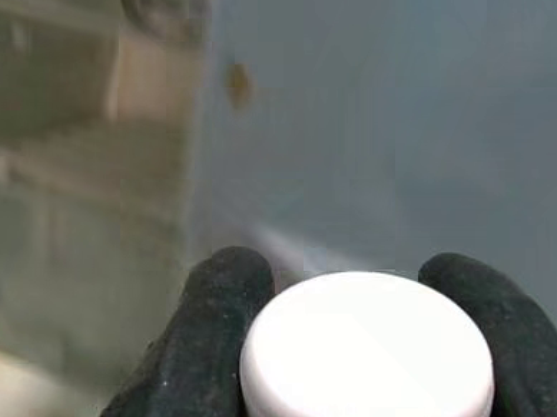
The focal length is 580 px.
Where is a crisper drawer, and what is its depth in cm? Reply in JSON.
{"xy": [76, 275], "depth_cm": 59.8}
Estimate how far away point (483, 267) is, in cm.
8.9
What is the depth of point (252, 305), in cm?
7.6
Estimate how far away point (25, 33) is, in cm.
62.9
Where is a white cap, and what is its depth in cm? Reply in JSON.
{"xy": [365, 368], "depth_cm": 6.3}
